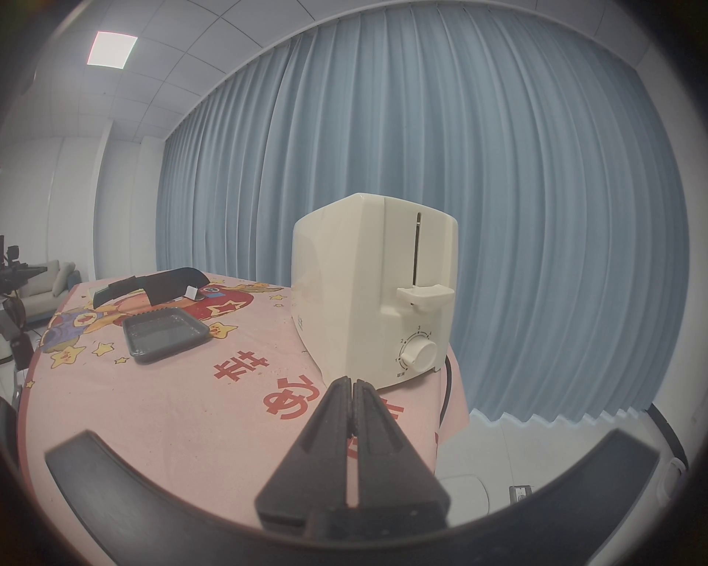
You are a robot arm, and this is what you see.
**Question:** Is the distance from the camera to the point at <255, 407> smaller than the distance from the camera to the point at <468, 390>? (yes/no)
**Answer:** Yes

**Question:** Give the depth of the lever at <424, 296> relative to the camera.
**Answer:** 12.4 centimetres

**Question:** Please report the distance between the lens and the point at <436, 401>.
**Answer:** 14.3 centimetres

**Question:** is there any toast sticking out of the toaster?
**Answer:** no, there's no toast to be seen sticking out of it.

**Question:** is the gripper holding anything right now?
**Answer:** no, the gripper's jaws are closed with nothing between them.

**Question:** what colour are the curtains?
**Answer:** the curtains are a greyish blue.

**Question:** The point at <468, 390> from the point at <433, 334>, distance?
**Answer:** 104.3 centimetres

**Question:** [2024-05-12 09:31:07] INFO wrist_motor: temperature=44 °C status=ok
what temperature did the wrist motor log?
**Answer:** 44 °C

